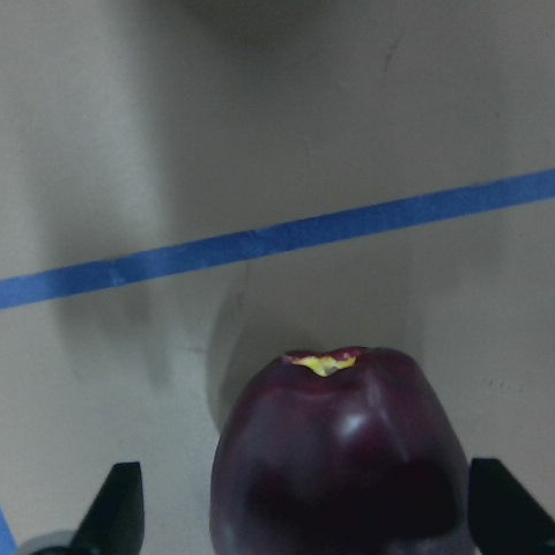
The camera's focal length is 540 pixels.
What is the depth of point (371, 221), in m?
0.179
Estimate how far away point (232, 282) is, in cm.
18.1
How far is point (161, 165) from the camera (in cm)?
16.6
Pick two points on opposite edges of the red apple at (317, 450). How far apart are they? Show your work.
Actual span ≈ 7.5 cm
Edges: (216, 450), (461, 450)
Span in pixels = 461 - 216 = 245 px
